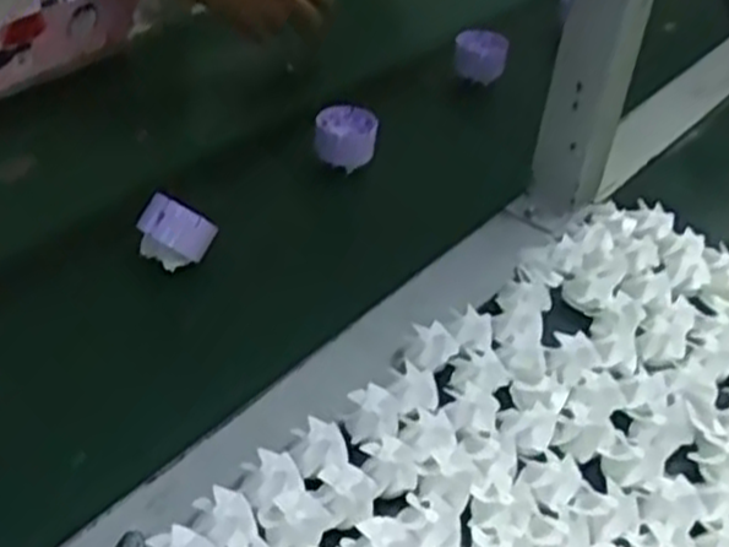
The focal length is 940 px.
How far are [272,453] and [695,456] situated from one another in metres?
0.23

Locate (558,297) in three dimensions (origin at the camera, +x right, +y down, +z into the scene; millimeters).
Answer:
(123, 15, 607)

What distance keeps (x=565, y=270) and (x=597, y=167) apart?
0.10 m

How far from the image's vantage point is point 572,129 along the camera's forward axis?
66.5 cm

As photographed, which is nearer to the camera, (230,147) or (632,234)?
(632,234)

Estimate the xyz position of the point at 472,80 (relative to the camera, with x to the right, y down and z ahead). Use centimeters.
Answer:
(9.8, -17.6, 86.5)

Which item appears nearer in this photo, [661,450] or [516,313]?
[661,450]

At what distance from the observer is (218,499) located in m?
0.44

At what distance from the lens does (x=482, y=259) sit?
0.64 metres

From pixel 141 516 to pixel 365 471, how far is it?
11.2 centimetres

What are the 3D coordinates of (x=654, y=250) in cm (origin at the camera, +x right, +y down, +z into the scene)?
(19.5, -1.5, 64.3)

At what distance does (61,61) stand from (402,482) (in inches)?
20.23

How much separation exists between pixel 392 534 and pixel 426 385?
104 mm

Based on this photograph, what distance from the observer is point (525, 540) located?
1.459 feet

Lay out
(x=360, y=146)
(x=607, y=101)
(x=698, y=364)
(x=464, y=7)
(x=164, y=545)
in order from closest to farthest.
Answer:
(x=164, y=545) → (x=698, y=364) → (x=607, y=101) → (x=360, y=146) → (x=464, y=7)

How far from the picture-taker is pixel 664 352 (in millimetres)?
564

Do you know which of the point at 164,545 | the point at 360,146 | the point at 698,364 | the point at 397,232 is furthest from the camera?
the point at 397,232

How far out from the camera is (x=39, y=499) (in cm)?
67.2

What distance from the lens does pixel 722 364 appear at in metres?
0.56

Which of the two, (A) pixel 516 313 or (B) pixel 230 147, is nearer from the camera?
(A) pixel 516 313

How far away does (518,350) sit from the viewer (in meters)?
0.54

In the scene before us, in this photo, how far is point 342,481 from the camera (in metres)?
0.46

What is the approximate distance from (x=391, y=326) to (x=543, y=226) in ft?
0.52
